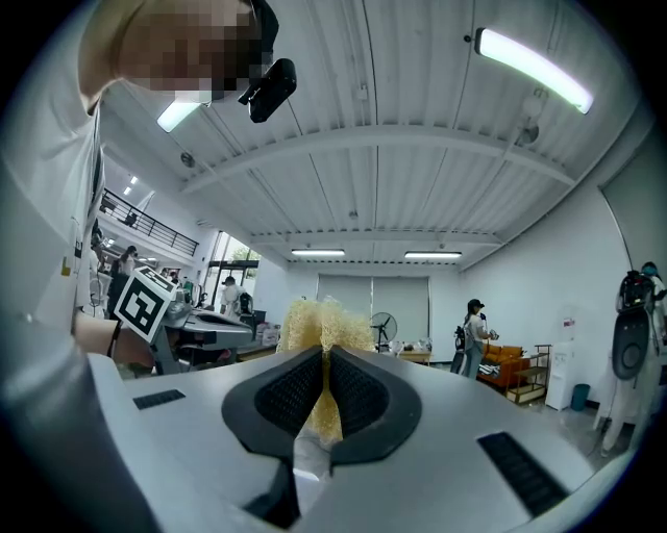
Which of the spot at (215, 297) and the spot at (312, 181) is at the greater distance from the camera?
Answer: Depth comparison of the spot at (215, 297) and the spot at (312, 181): the farther is the spot at (215, 297).
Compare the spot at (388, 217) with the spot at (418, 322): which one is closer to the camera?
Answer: For the spot at (388, 217) versus the spot at (418, 322), closer to the camera is the spot at (388, 217).
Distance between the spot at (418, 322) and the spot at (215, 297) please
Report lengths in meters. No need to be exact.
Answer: Going straight from the spot at (418, 322) to the spot at (215, 297) covers 7.5 m.
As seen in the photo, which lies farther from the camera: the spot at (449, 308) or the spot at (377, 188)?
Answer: Of the spot at (449, 308) and the spot at (377, 188), the one sitting further away is the spot at (449, 308).
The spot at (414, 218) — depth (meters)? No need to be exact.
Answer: The distance between the lens and the spot at (414, 218) is 2.4 m.
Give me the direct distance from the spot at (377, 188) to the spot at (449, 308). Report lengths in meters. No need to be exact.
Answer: Between the spot at (377, 188) and the spot at (449, 308), the distance is 4.0 m.
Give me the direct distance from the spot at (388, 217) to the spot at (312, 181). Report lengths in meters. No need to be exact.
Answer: The distance of the spot at (388, 217) from the spot at (312, 181) is about 1.3 m.
